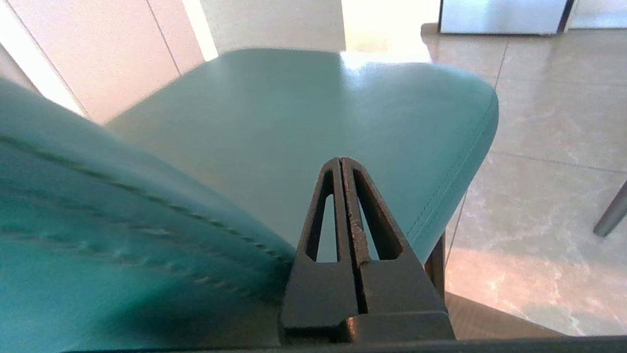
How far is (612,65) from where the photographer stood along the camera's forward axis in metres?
1.381

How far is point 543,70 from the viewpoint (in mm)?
1455

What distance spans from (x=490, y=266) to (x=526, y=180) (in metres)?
0.364

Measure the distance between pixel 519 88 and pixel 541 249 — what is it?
0.866 m

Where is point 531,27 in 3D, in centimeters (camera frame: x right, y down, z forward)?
(120.7, -85.3, 175.3)

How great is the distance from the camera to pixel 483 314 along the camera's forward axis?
719 millimetres

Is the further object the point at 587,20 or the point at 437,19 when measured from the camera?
the point at 437,19

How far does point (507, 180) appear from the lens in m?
1.004

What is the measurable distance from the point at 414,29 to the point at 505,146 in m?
1.354

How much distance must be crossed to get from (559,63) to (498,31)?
506 millimetres

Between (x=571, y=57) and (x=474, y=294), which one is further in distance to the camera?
(x=571, y=57)

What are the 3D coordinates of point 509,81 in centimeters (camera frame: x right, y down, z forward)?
(88.8, -44.7, 143.7)

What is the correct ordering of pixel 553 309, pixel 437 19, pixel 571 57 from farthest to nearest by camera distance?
pixel 437 19
pixel 571 57
pixel 553 309

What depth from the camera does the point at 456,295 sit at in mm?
758

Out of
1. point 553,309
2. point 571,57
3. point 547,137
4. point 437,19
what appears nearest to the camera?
point 553,309

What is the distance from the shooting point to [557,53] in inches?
60.91

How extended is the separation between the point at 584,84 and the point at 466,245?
40.87 inches

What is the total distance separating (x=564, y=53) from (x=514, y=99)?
1.701 feet

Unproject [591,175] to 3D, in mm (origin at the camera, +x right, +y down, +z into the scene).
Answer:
(847, -12, 962)

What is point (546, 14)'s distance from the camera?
167.9cm

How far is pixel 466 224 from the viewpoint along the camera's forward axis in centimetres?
90.7

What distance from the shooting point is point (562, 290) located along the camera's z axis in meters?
0.729
